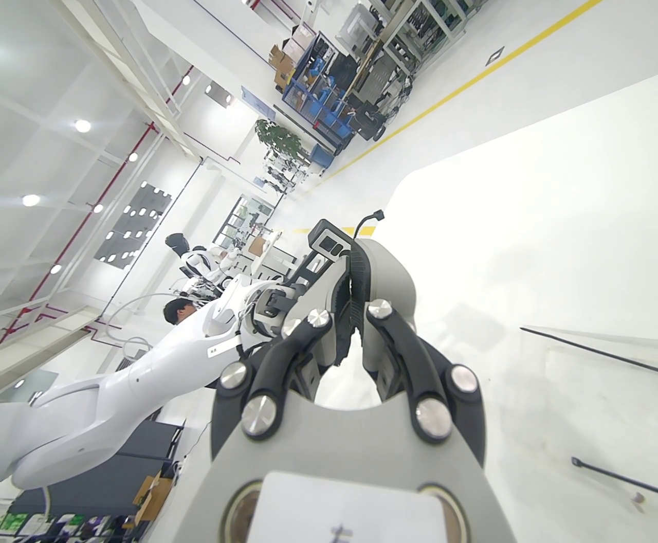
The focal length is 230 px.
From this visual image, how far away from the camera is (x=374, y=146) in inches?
135.35

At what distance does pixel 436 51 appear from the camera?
3215 millimetres

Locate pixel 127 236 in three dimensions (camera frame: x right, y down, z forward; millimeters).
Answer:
(-4890, -394, 5070)

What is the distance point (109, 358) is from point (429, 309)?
735.0 cm

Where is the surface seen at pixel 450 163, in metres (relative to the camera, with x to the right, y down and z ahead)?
(0.216, -0.191, 0.484)

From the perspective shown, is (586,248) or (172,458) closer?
(586,248)

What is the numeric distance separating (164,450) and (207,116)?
670.6cm

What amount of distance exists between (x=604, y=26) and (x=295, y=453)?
215.9 cm

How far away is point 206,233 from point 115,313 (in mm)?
2452

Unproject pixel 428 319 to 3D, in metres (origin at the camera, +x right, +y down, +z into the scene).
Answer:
(0.112, 0.092, 0.323)

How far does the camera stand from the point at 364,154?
3.64 metres

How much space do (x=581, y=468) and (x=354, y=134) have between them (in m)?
5.29

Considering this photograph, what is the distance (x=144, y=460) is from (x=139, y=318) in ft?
8.96

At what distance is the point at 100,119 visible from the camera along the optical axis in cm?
409.1

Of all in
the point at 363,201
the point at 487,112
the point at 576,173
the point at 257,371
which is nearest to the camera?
the point at 257,371

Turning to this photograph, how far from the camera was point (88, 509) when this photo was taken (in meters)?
3.07

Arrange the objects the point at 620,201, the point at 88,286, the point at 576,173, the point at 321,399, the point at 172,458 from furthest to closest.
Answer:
the point at 88,286 → the point at 172,458 → the point at 321,399 → the point at 576,173 → the point at 620,201

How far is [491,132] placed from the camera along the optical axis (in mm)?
1488

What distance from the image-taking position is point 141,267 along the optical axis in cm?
511.9

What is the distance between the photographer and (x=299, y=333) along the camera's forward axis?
0.08m

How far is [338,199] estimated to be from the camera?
3.56 meters

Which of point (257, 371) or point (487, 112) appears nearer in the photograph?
point (257, 371)

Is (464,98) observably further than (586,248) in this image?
Yes
